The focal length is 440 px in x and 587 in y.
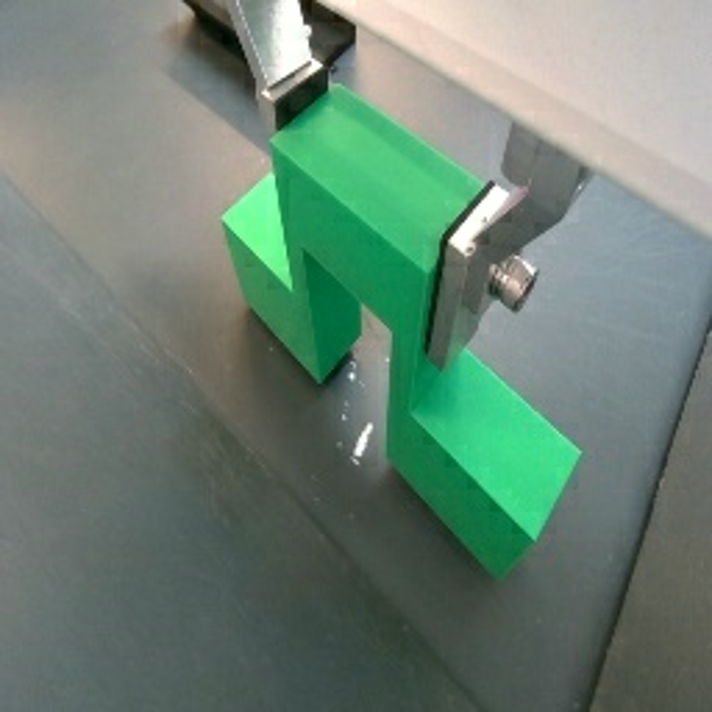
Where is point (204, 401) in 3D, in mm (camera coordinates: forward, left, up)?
(212, 70, -17)

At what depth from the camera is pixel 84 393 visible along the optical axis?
0.173 metres

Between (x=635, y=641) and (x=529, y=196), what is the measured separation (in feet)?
0.481

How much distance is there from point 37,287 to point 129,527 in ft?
0.370

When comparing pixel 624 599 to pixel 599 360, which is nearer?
pixel 624 599

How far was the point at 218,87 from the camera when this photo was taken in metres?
0.313

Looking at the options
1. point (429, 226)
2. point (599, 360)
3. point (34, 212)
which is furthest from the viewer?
point (34, 212)

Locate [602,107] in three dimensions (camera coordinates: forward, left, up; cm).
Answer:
(6.1, -3.6, 2.7)

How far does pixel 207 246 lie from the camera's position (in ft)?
0.841

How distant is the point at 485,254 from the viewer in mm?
106

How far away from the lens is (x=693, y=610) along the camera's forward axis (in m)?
0.159

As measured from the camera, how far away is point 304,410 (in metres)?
0.215

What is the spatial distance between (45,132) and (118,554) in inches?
10.11

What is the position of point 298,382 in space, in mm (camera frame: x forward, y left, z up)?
(222, 25, -10)

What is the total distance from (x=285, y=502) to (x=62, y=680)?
0.084 metres

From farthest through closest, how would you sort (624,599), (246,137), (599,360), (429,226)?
(246,137)
(599,360)
(624,599)
(429,226)

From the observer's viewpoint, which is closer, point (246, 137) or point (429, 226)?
point (429, 226)

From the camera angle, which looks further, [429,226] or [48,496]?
[48,496]

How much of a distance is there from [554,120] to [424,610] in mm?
157

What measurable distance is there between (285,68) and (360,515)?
139 mm

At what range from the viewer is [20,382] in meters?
0.171

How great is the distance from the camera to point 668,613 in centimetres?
16.3

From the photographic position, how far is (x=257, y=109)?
30.3 cm
